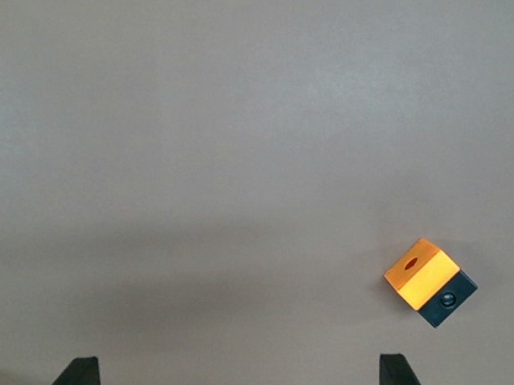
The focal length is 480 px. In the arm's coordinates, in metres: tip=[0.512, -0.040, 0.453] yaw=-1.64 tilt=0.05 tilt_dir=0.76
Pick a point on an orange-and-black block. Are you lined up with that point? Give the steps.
Orange-and-black block: at (431, 282)
Spot straight below the gripper: (272, 206)
Gap right in the image ~ 0.186 m
Gap up in the image ~ -0.083 m
Image right, in the arm's axes = (cos(yaw), sin(yaw)) = (cos(-1.64), sin(-1.64)) = (-0.069, -0.998)
Image up, in the arm's axes = (-sin(yaw), cos(yaw)) = (0.998, -0.069)
Move = gap right * image right + gap up * image up = 0.186 * (-0.069, -0.998) + (-0.083) * (0.998, -0.069) = (-0.096, -0.180) m
Goal = tip + move = (0.512, -0.040) + (-0.096, -0.180) = (0.416, -0.220) m
Distance to move = sqrt((-0.096)**2 + (-0.180)**2) = 0.204 m
Lined up (within 0.02 m)? 0.204 >= 0.02, so no
